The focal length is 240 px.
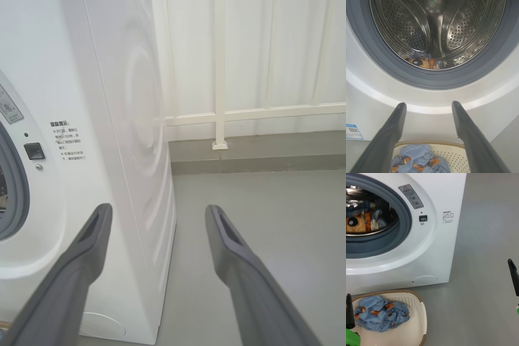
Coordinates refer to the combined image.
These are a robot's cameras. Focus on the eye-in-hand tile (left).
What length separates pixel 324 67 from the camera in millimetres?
1038

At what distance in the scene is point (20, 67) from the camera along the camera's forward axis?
0.225 m

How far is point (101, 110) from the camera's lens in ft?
0.867

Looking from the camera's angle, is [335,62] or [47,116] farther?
[335,62]

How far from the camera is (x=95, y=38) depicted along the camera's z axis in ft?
0.849

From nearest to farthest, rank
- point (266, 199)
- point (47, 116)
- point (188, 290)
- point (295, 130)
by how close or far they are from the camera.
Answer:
point (47, 116) < point (188, 290) < point (266, 199) < point (295, 130)

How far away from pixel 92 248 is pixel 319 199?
3.121 feet

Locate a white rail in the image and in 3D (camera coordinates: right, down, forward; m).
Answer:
(300,108), at (0.552, -0.279, 1.089)

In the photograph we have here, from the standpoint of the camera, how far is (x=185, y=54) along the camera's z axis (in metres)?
1.070

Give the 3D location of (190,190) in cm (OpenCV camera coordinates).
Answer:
(7.8, 7.7, 103.2)

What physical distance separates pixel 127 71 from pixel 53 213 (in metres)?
0.238

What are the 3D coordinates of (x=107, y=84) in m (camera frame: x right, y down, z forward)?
(-0.078, -0.105, 0.284)

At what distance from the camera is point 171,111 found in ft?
3.900

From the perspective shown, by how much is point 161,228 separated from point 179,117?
727 millimetres

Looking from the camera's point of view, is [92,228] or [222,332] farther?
[222,332]

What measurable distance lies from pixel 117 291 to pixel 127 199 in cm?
16.6

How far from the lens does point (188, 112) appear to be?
3.902 feet

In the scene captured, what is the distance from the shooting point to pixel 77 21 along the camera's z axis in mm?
221
